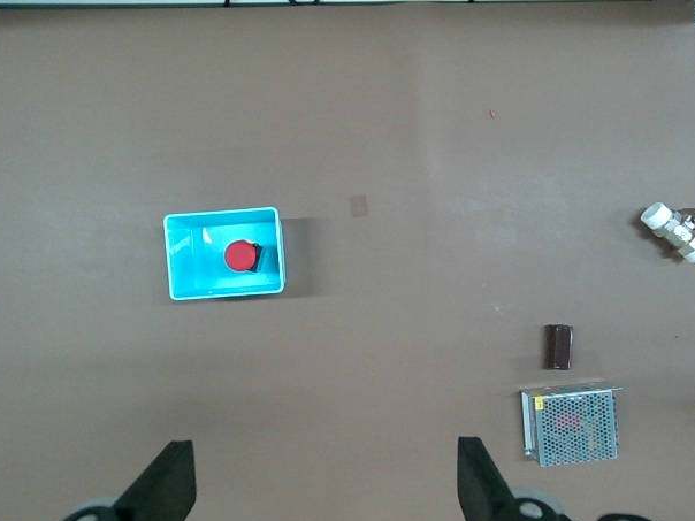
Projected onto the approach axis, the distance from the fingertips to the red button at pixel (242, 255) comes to 39.3 cm.
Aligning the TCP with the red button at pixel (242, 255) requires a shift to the left.
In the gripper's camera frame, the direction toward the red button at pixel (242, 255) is up.
